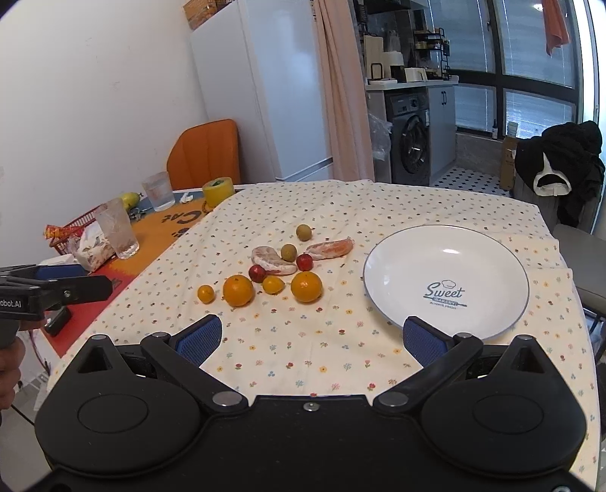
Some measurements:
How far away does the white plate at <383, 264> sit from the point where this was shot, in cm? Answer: 35.1 centimeters
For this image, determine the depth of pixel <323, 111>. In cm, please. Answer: 120.5 centimeters
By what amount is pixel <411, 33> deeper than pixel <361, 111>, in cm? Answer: 75.5 centimeters
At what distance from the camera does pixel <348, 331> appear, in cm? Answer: 30.4 centimeters
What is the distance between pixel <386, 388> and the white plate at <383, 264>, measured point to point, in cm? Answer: 16.0 centimeters
